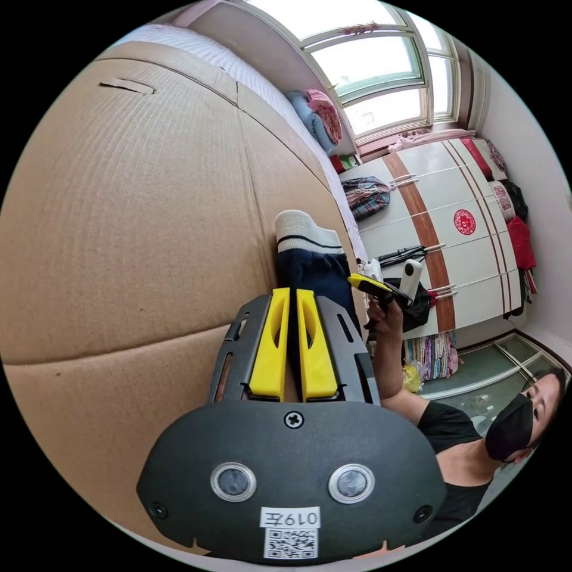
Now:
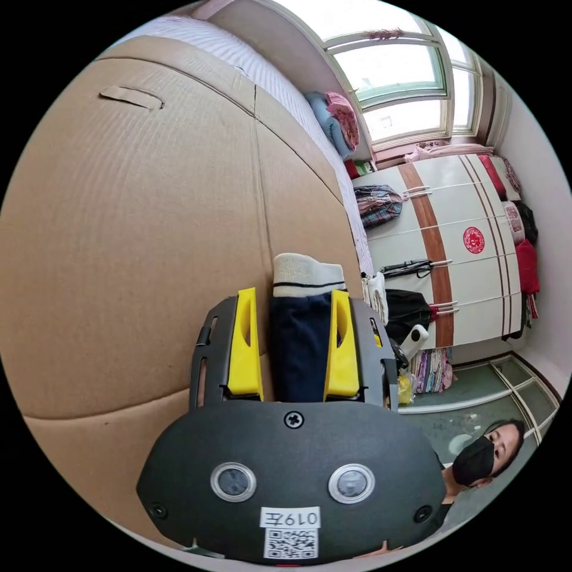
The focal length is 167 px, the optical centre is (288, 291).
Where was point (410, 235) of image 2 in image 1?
[401, 223]
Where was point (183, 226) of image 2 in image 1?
[169, 182]
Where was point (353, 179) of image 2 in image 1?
[339, 173]
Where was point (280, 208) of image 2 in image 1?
[269, 183]
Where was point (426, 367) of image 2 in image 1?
[431, 354]
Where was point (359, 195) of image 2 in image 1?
[347, 188]
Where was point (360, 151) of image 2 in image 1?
[343, 145]
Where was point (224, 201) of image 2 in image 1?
[211, 168]
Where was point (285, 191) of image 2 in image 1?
[272, 170]
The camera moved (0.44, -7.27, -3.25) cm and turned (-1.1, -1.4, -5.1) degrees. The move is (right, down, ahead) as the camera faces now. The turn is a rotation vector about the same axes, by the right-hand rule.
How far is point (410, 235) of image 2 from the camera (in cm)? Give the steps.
Match in image 1: (401, 223)
Lens distortion: too large to triangulate
Estimated depth: about 217.4 cm
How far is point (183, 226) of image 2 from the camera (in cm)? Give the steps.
Match in image 1: (169, 182)
Lens distortion: too large to triangulate
Estimated depth: about 19.9 cm
